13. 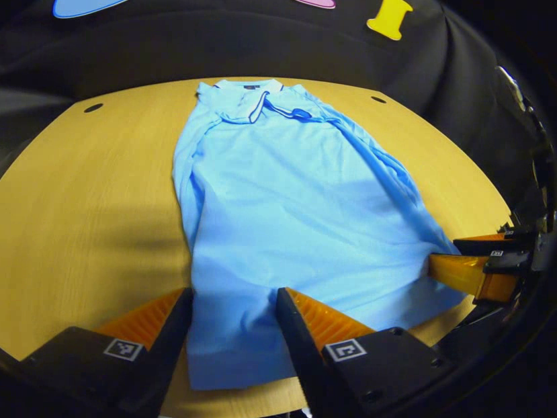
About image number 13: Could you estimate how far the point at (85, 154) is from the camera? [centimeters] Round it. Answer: Roughly 20 cm
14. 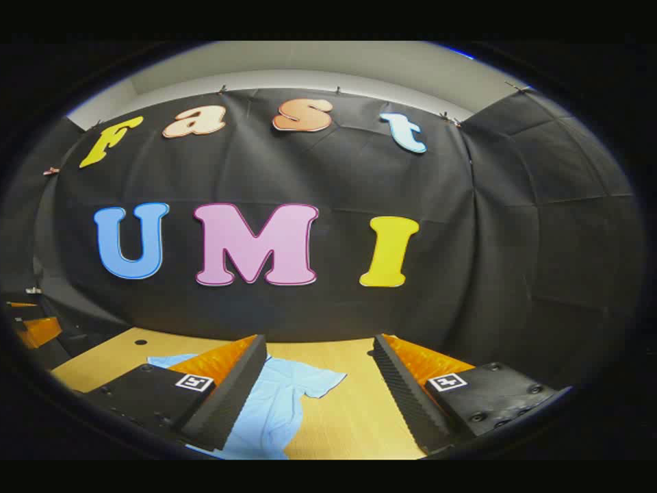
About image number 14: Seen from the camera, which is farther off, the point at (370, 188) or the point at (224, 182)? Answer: The point at (370, 188)
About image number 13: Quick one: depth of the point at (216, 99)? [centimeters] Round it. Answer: Roughly 34 cm
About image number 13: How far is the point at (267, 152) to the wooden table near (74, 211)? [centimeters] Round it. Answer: Roughly 24 cm
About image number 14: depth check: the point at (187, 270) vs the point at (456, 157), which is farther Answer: The point at (456, 157)
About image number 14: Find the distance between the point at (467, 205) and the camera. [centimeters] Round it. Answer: Roughly 90 cm
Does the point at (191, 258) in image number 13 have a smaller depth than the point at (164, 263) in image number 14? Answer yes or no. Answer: Yes
